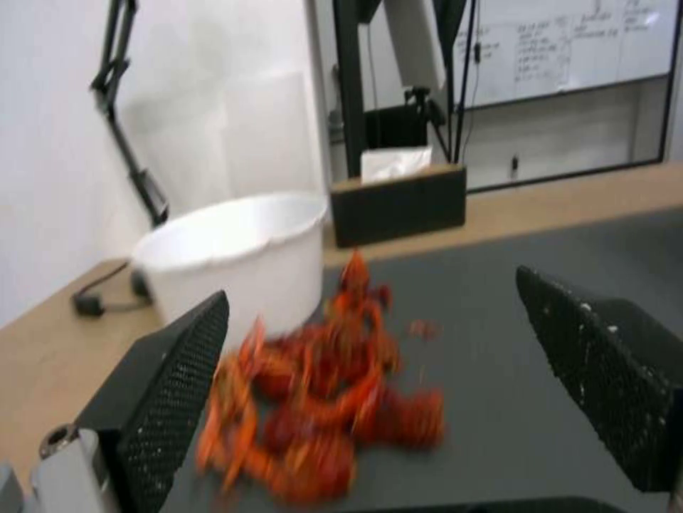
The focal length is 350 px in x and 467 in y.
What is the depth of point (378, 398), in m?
0.260
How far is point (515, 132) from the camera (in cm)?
277.6
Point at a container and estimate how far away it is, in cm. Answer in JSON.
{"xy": [221, 237], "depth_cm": 51.0}
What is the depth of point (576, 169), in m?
2.873
